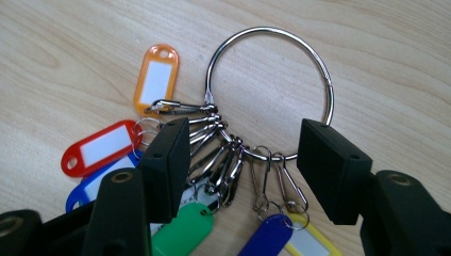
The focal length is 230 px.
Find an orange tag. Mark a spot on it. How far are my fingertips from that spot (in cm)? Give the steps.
Where the fingertips would meet: pixel (243, 141), depth: about 11.2 cm
Orange tag: pixel (160, 62), depth: about 14.3 cm
Ahead = object depth - fingertip depth = 14.3 - 11.2 = 3.1 cm
Right of the fingertips: about -4.9 cm
Down from the fingertips: about -4.7 cm
Straight-line distance = sqrt(ahead^2 + right^2 + down^2) = sqrt(3.1^2 + (-4.9)^2 + (-4.7)^2) = 7.5 cm
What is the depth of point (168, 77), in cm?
14.2
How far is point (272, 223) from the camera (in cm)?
12.9
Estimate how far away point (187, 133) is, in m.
0.101
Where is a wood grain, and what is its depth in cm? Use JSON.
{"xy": [76, 44], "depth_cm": 14.1}
